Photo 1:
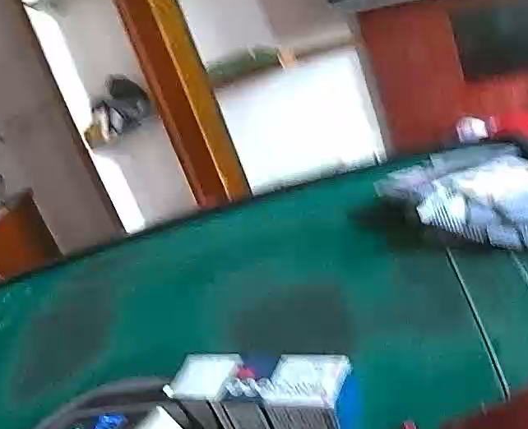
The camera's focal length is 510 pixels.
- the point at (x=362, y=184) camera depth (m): 0.58
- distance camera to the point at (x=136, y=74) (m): 1.54
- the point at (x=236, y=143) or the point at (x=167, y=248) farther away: point at (x=236, y=143)
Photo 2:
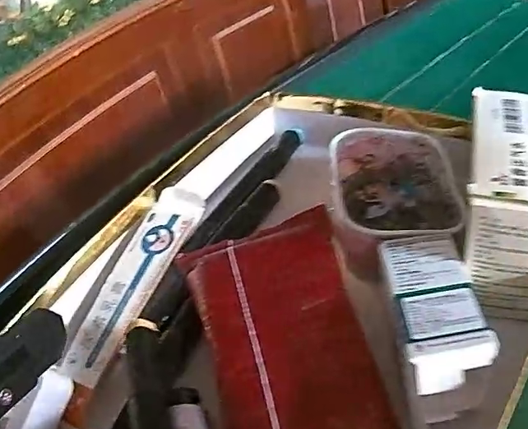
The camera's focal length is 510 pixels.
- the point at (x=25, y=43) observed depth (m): 0.90
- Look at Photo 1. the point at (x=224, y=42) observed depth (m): 1.54
